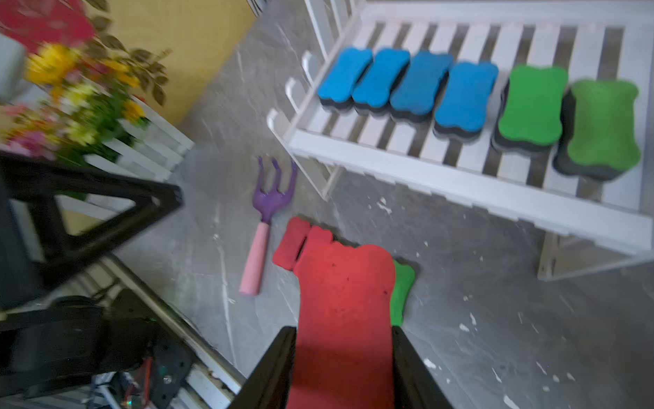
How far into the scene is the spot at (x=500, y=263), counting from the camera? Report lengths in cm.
about 27.3 cm

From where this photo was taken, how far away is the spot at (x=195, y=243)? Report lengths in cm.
about 42.5 cm

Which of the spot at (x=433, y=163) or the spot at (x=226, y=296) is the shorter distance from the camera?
the spot at (x=433, y=163)

